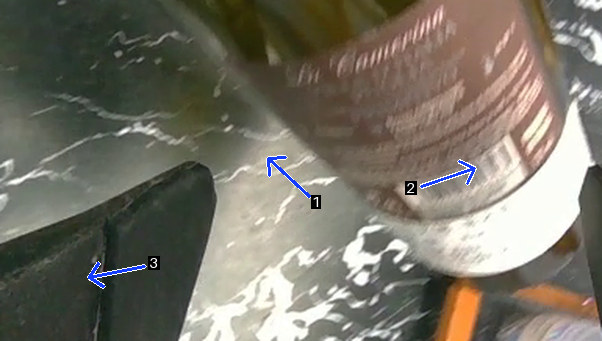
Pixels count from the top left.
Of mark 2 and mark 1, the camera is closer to mark 2.
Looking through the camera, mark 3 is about 0.10 m away.
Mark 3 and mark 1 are 0.24 m apart.
